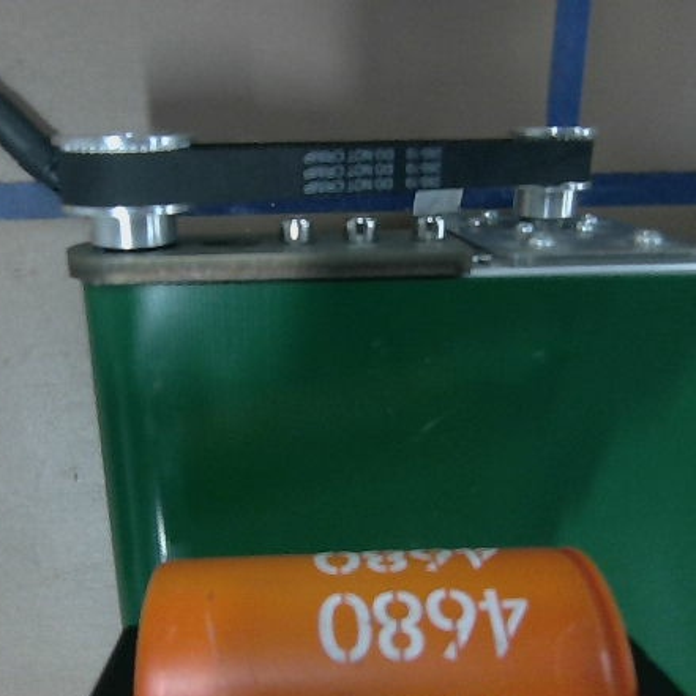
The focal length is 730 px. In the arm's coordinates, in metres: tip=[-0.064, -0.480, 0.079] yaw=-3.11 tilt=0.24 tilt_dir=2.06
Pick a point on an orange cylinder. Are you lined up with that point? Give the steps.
Orange cylinder: pixel (396, 654)
Going straight down, the gripper lands at: (318, 468)
Offset right in the picture ≈ 0.000 m
Offset up in the picture ≈ 0.023 m (measured in the arm's xy plane; from this camera angle, the point appears below the landing spot)
Picture right, in the arm's axes = (cos(yaw), sin(yaw)) = (cos(-3.11), sin(-3.11)) = (-1.000, -0.032)
Picture up, in the arm's axes = (-sin(yaw), cos(yaw)) = (0.032, -1.000)
Move = offset right × picture right + offset up × picture up = 0.000 × (-1.000, -0.032) + 0.023 × (0.032, -1.000) = (0.001, -0.023) m
New position = tip + move = (-0.064, -0.480) + (0.001, -0.023) = (-0.063, -0.503) m
Distance to move = √(0.001² + (-0.023)²) = 0.023 m
Lined up (within 0.02 m)? 0.023 ≥ 0.02, so no
